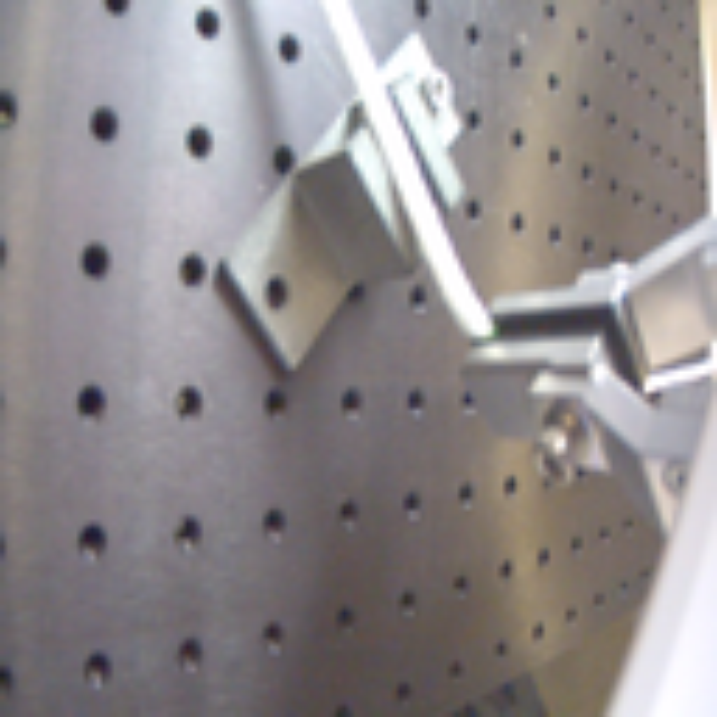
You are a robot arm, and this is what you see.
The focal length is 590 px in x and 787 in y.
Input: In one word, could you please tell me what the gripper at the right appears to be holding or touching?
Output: Cable
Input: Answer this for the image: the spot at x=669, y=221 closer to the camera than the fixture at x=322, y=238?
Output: No
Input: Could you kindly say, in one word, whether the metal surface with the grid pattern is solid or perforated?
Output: Perforated
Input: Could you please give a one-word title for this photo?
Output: Workbench
